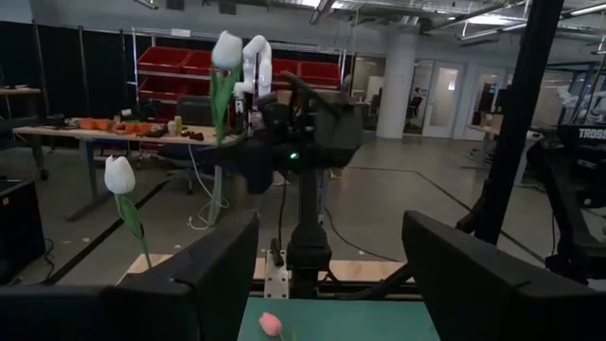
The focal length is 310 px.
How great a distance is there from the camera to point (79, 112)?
4.211 metres

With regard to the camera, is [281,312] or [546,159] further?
[546,159]

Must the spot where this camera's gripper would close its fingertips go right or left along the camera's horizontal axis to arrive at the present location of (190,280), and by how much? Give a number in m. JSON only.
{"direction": "left", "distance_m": 0.033}

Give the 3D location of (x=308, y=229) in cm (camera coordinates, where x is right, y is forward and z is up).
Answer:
(0.6, 61.6, -11.3)

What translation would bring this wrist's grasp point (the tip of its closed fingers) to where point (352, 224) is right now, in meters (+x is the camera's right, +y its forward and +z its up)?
(0.464, 2.945, -0.485)

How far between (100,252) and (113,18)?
3.859m

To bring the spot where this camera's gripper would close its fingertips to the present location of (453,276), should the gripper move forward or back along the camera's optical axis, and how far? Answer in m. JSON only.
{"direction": "back", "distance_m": 0.034}

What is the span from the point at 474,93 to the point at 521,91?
602.8 centimetres

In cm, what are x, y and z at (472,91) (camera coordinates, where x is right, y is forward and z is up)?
(314.2, 569.7, 153.2)

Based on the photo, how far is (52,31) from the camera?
405.3cm

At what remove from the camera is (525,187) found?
4.655 metres

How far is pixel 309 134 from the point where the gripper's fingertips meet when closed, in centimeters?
32.9

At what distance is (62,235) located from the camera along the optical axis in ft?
8.010

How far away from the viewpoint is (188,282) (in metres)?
0.060

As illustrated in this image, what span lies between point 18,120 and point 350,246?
3.292 meters

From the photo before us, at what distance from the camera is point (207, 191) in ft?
11.348

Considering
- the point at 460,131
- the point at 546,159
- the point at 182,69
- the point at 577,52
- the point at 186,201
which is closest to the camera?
the point at 546,159

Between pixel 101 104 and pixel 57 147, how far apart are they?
116.9 cm

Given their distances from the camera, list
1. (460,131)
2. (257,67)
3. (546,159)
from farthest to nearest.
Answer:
(460,131)
(257,67)
(546,159)

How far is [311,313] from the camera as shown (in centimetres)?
60.3

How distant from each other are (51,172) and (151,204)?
5.435 feet

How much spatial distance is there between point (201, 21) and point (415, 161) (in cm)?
419.3

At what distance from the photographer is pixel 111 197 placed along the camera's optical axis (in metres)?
3.215

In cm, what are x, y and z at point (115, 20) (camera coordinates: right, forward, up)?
(-281.6, 449.7, 226.7)

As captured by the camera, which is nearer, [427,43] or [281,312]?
[281,312]

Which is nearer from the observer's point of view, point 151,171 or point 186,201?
point 186,201

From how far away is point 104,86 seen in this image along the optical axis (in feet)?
13.830
